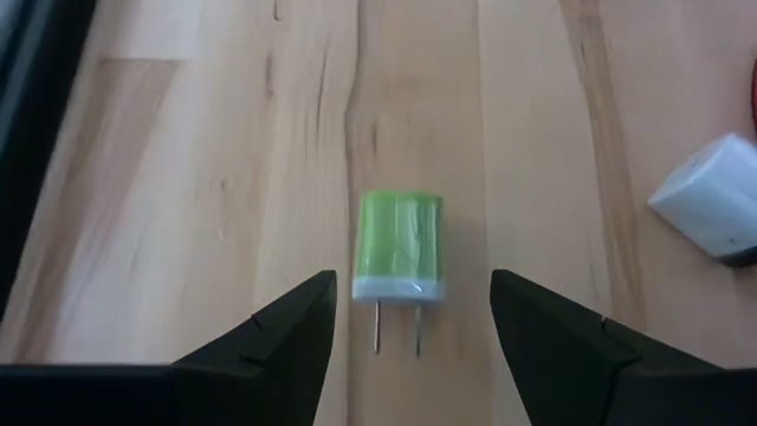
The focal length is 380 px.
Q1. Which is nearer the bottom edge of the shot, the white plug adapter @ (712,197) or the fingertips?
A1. The fingertips are nearer the bottom of the shot than the white plug adapter @ (712,197).

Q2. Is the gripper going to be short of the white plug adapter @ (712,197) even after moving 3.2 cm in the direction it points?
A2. no

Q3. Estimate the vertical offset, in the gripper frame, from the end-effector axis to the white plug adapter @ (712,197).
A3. Shift 0.8 in up.

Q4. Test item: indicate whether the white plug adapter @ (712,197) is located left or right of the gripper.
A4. Right for the white plug adapter @ (712,197).

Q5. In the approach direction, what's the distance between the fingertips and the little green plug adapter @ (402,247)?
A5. 0.3 in from the fingertips.

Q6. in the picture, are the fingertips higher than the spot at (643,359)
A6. Yes.

